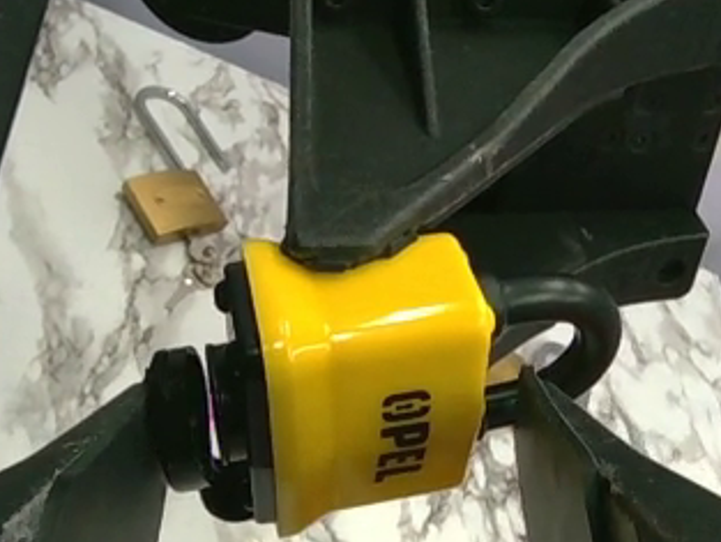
### What's the straight distance from the black knob seen at column 187, row 423 over to the point at column 701, row 137?
Straight-line distance, the black knob seen at column 187, row 423 to the point at column 701, row 137: 141 millimetres.

### I'm trying to figure out if the black knob seen at column 187, row 423 or the point at column 173, row 95 is closer to the camera. Which?
The nearer to the camera, of the black knob seen at column 187, row 423 and the point at column 173, row 95, is the black knob seen at column 187, row 423.

### The point at column 590, row 344 — depth?
Relative to the camera, the point at column 590, row 344 sits at a depth of 149 millimetres.

### Could you work out the distance between the point at column 717, row 372 and the point at column 173, row 95?
The point at column 173, row 95 lies at a distance from the point at column 717, row 372 of about 549 millimetres.

### How far is the point at column 507, row 298 from me, looking through this camera?
From the look of it, the point at column 507, row 298 is 138 millimetres from the camera.

### 54 millimetres — is the point at column 272, row 393 closer than that to the camera? (yes/no)
No

